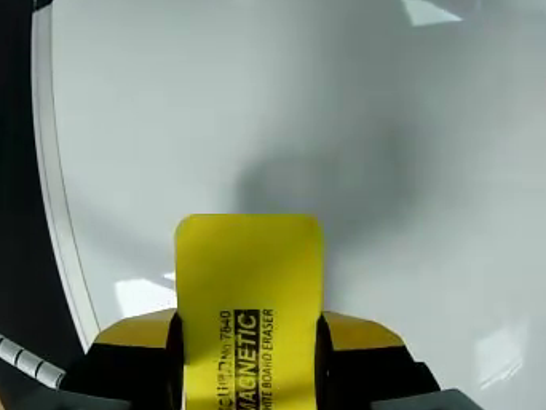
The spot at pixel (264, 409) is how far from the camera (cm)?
Approx. 10 cm
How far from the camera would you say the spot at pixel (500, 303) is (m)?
Approx. 0.19 m
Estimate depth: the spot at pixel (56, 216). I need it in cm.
Approx. 17 cm
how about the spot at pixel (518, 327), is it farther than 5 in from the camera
Yes
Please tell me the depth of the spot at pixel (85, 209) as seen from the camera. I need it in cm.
Approx. 17 cm
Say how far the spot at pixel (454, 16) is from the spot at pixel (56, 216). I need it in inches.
Approx. 11 in
